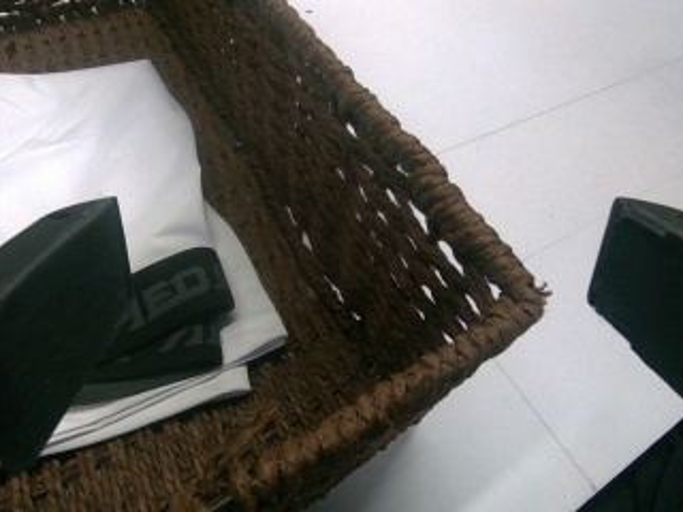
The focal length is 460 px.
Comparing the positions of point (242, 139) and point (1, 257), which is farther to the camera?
point (242, 139)

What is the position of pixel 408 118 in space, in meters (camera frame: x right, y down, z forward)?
(0.047, -0.097, 0.328)

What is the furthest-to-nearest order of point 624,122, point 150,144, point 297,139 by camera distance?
point 624,122 > point 150,144 > point 297,139

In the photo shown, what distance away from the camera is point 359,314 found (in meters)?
0.217

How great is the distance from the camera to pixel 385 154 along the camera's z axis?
0.141 metres

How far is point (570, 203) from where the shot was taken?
303 mm

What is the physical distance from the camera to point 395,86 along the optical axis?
13.65 inches

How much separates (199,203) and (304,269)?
0.207 ft

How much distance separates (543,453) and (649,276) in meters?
0.168

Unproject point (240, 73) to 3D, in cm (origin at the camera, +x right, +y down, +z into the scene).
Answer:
(-5.3, -9.5, 23.9)

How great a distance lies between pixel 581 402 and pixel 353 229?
14.8 cm

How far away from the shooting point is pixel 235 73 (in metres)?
0.243

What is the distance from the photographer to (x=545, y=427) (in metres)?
0.220

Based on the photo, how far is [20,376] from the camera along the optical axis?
2.34 inches

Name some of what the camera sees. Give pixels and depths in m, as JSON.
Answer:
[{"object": "black waistband", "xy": [167, 310], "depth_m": 0.200}]

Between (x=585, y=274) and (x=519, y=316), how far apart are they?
0.193 m

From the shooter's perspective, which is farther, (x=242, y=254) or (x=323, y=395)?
(x=242, y=254)

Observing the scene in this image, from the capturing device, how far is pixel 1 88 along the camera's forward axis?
266 millimetres
